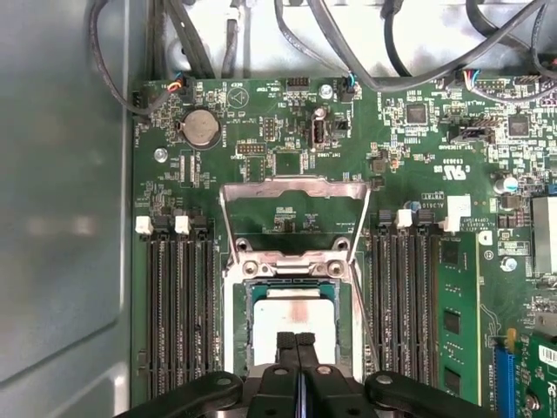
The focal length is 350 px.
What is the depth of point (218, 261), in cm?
19.3
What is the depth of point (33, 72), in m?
0.122
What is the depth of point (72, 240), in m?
0.145
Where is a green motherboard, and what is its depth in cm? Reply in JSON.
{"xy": [453, 165], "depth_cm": 19.5}
